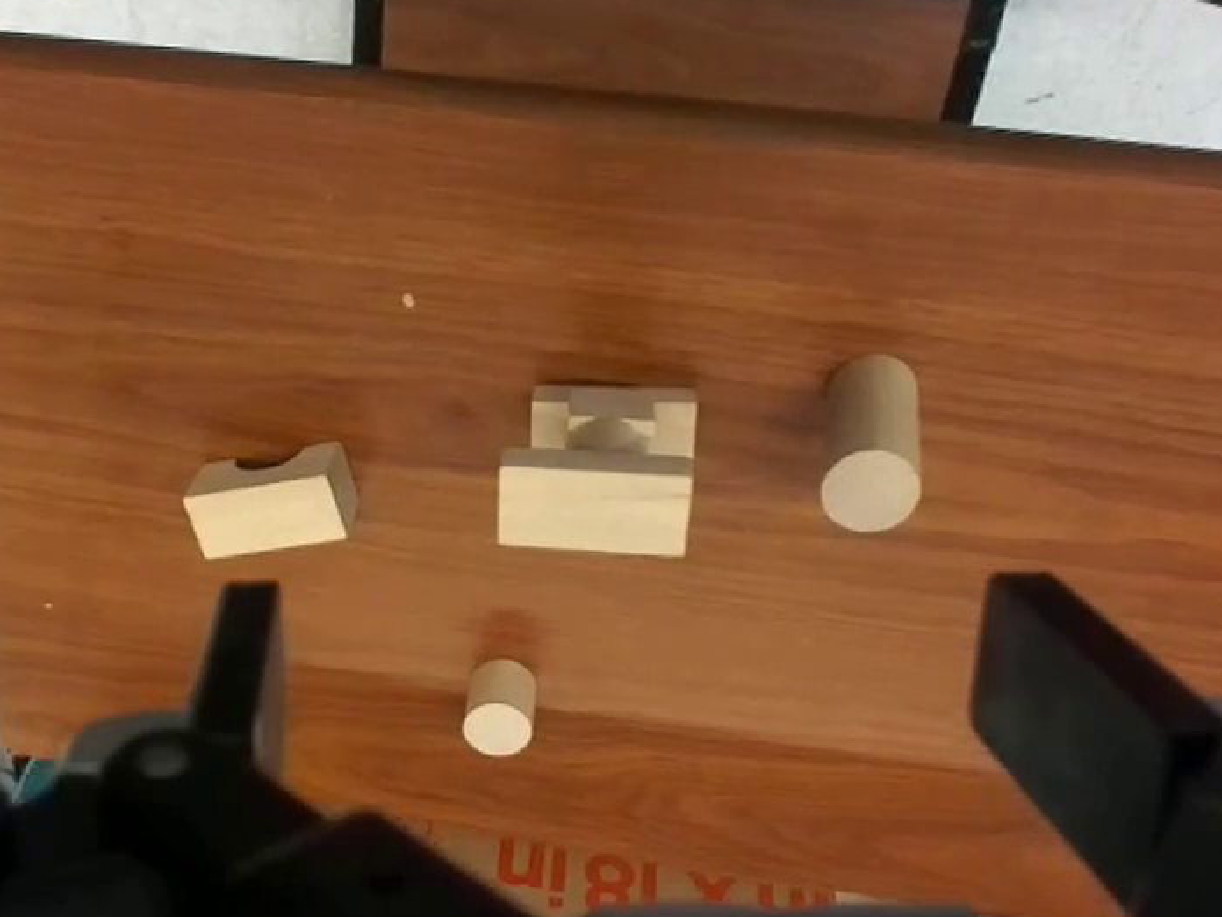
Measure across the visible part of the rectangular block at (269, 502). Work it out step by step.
True size ~ 6.8 cm
Opposite edges: (188, 516), (353, 488)
Size in pixels = sqrt((353 - 188)**2 + (516 - 488)**2) = 167 px
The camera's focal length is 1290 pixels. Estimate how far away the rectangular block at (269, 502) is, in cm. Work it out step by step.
Depth = focal length * true size / size in pixels = 1290 * 6.8 / 167 = 52.5 cm
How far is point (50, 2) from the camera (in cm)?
128.5
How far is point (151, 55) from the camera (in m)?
0.465
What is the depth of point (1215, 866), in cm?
9.2
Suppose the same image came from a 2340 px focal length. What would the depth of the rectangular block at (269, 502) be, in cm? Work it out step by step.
Depth = focal length * true size / size in pixels = 2340 * 6.8 / 167 = 95.3 cm
